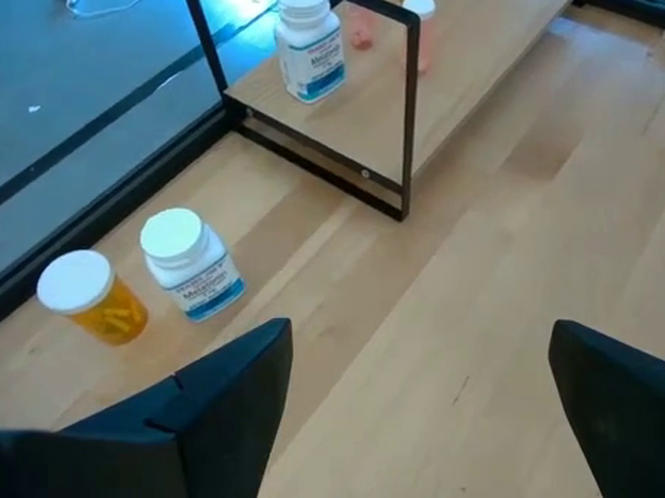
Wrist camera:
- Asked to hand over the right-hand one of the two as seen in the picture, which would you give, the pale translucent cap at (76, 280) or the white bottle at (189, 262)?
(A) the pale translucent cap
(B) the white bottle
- (B)
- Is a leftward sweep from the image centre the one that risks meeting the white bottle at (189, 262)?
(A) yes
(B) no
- (A)
